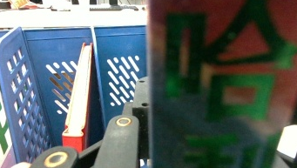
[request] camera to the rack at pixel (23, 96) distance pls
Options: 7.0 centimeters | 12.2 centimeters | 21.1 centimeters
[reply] 21.1 centimeters
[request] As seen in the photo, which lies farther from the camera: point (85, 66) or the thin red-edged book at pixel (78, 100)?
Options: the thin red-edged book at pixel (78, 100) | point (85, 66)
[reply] point (85, 66)
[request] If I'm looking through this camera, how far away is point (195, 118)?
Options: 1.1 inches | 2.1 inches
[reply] 2.1 inches
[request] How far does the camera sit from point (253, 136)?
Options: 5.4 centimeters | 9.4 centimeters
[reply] 5.4 centimeters
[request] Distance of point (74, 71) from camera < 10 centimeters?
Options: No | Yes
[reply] No
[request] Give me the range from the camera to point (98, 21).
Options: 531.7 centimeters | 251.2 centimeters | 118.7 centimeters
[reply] 118.7 centimeters
